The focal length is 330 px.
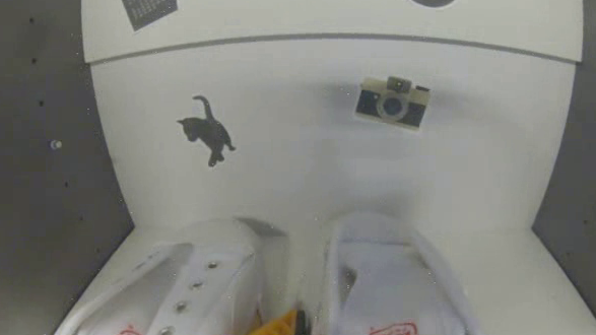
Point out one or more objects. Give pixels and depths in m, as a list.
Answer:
- white back wall (317, 150): 0.215 m
- white shelf (331, 13): 0.175 m
- cat (207, 131): 0.216 m

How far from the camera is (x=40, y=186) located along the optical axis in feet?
0.517

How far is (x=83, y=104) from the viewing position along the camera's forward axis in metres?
0.199

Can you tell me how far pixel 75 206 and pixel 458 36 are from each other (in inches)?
10.93

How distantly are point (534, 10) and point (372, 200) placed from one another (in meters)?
0.196

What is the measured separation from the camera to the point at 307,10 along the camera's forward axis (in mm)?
176

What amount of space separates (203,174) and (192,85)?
2.85 inches

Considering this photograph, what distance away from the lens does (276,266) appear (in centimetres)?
22.7

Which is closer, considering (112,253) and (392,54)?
(392,54)

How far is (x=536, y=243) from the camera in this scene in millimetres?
215

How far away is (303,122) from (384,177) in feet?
0.226

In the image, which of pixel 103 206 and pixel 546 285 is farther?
pixel 103 206

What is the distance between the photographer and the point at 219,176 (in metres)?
0.231

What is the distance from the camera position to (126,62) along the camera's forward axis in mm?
197

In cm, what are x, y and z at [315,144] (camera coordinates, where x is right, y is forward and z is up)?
(1.1, 21.3, 1.7)

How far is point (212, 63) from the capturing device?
0.639 feet

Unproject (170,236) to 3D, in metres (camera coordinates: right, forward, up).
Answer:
(-0.105, 0.251, -0.062)

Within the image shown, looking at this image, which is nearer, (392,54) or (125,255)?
(392,54)
